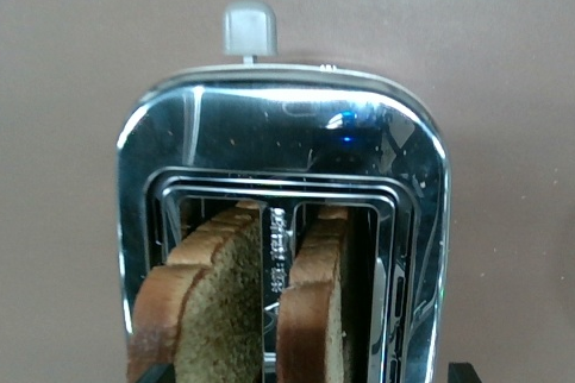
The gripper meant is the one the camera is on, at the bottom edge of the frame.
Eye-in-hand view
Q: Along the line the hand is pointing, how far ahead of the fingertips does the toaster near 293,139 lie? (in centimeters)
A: 4 cm
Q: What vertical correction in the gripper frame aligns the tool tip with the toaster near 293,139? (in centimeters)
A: up by 8 cm
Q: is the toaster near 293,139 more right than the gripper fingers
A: no
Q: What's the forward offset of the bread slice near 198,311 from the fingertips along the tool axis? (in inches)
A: 1 in
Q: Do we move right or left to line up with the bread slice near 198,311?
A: left
